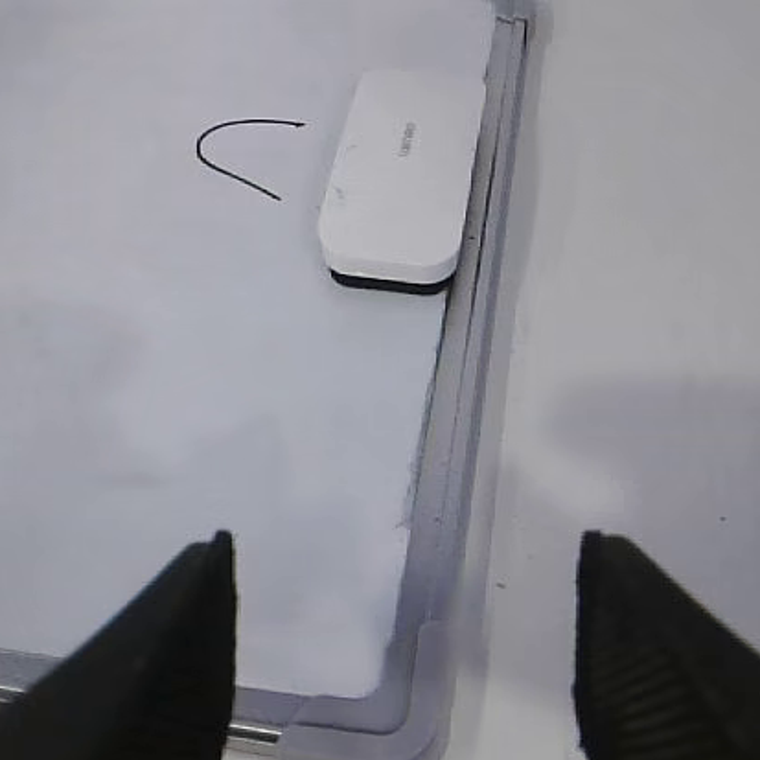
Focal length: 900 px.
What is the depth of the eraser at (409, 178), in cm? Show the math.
Actual size ≈ 6.1 cm
Edge pixels: (333, 165), (469, 189)
Size in pixels = √((469 - 333)² + (189 - 165)²) = 138 px
Depth = focal length · actual size / size in pixels = 900 · 6.1 / 138 = 39.8 cm
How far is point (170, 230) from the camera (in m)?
0.416
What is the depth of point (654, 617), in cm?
9.5
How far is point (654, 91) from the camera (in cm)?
48.9
